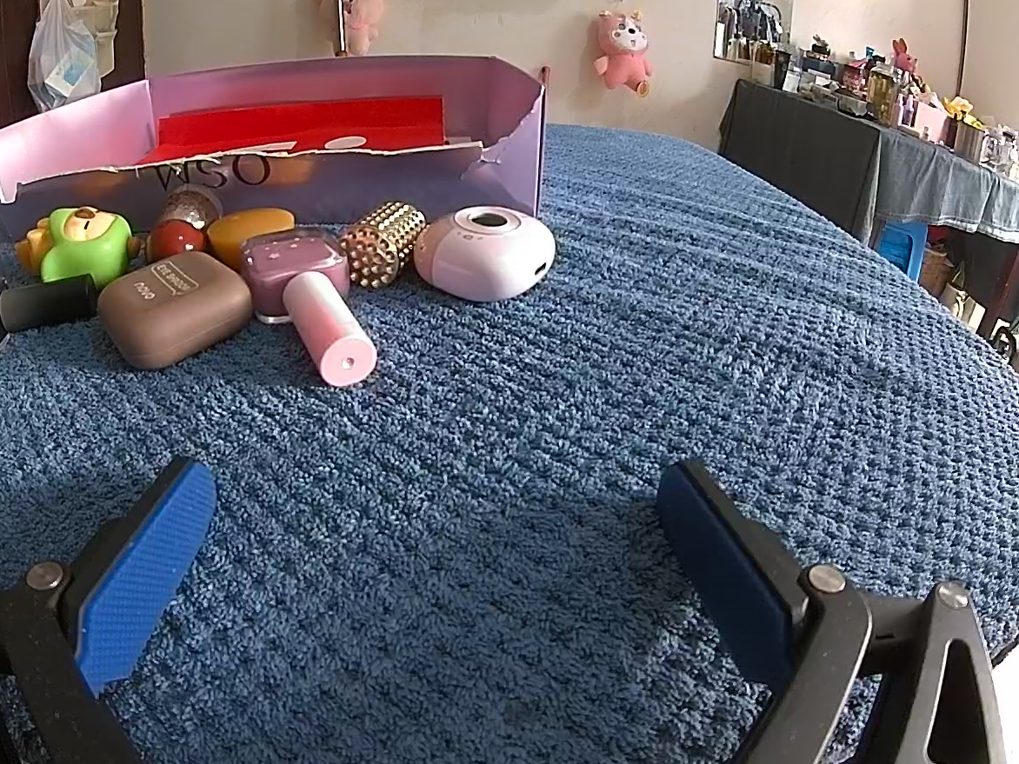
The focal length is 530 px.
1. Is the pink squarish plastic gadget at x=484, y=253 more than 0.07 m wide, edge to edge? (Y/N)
N
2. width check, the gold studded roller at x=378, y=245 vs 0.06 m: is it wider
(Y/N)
N
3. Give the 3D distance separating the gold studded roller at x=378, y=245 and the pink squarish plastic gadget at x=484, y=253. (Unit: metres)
~0.038 m
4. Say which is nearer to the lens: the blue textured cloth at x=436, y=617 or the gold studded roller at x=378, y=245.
the blue textured cloth
